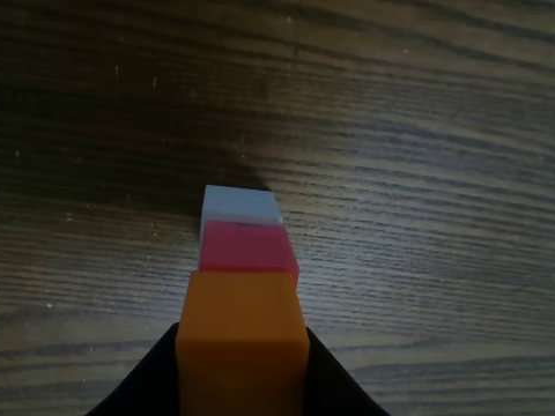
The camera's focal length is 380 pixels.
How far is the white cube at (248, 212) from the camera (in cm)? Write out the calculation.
Real size ≈ 2.7 cm
Edges: (201, 212), (280, 212)
Apparent size = 280 - 201 = 79 px
Depth = focal length · real size / apparent size = 380 · 2.7 / 79 = 13.0 cm
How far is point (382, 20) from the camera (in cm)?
12.4
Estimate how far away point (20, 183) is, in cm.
13.9
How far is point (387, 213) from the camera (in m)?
0.148
